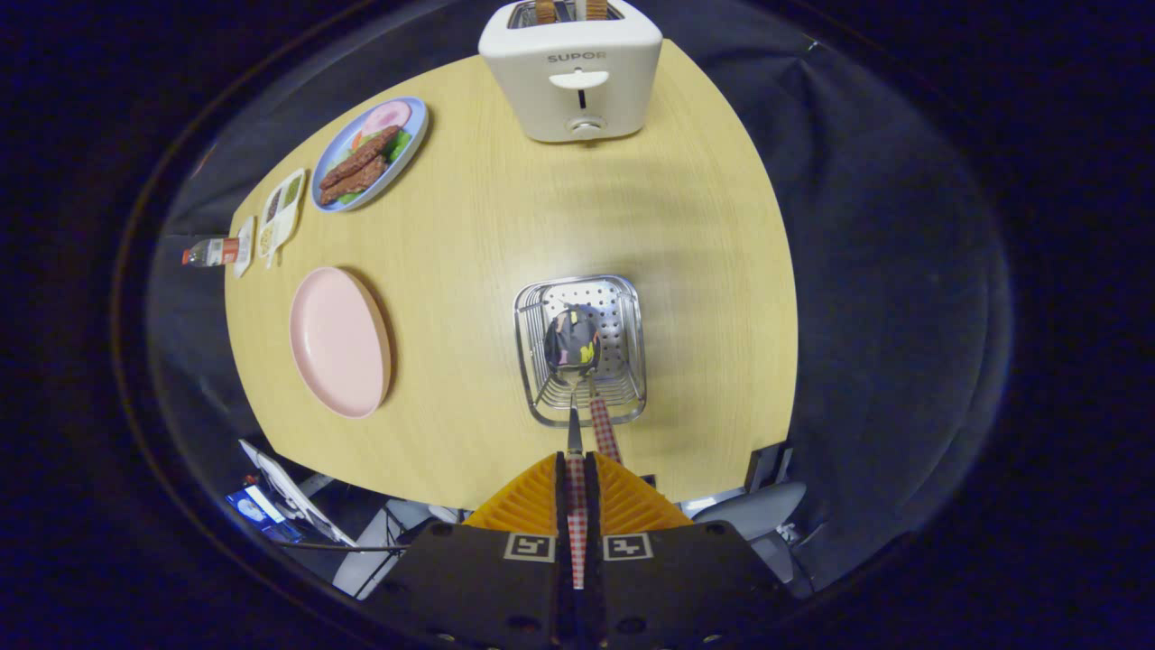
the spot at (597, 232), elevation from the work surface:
0.00 m
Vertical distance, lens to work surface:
0.27 m
